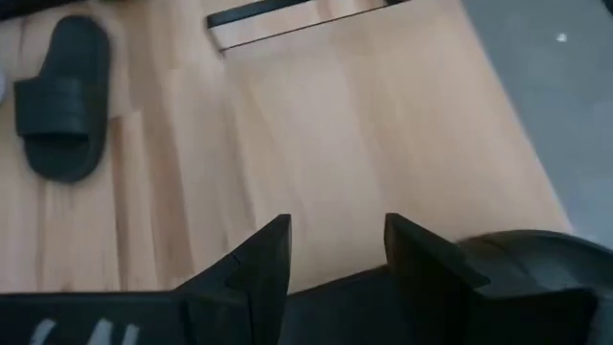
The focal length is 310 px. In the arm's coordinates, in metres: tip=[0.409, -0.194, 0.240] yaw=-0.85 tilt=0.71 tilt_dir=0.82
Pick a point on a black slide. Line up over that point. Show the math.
Black slide: pixel (60, 97)
Going straight down, the gripper lands at: (340, 253)
Gap right in the picture ≈ -0.321 m
Gap up in the picture ≈ 0.185 m
Picture right, in the arm's axes = (cos(yaw), sin(yaw)) = (cos(-0.85), sin(-0.85)) = (0.660, -0.751)
Picture up, in the arm's axes = (-sin(yaw), cos(yaw)) = (0.751, 0.660)
Move = gap right × picture right + gap up × picture up = -0.321 × (0.660, -0.751) + 0.185 × (0.751, 0.660) = (-0.073, 0.363) m
Goal = tip + move = (0.409, -0.194) + (-0.073, 0.363) = (0.336, 0.169) m
Distance to move = √((-0.073)² + 0.363²) = 0.370 m
Lined up before moving (within 0.02 m)? 0.370 ≥ 0.02, so no
